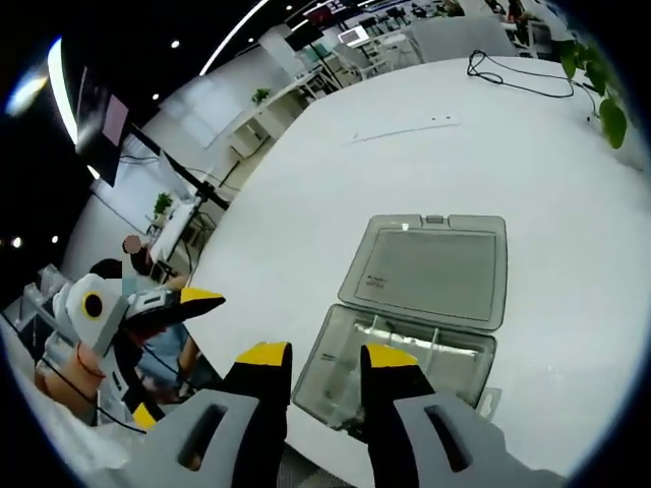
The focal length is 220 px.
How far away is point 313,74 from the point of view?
280.2 cm

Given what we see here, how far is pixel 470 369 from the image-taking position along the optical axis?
0.453 feet

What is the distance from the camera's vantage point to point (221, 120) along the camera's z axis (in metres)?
3.933

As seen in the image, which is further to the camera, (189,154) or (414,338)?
(189,154)

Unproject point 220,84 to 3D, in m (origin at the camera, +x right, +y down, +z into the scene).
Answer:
(-2.576, -3.981, 3.612)

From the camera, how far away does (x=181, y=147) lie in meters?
3.538

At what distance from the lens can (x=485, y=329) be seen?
4.81 inches

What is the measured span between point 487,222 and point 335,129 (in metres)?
0.533

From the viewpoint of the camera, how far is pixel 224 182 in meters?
4.375

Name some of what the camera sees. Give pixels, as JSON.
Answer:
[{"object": "box", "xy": [407, 347]}]

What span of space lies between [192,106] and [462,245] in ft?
18.271

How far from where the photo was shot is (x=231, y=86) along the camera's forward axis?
12.429ft

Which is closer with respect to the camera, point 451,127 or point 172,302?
point 172,302

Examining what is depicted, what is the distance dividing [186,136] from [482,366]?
5.348 meters

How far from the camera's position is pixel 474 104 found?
303 mm

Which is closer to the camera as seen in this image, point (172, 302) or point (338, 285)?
point (172, 302)

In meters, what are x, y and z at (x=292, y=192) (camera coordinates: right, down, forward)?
(-0.080, -0.132, 0.490)

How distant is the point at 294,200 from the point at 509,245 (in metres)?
0.408
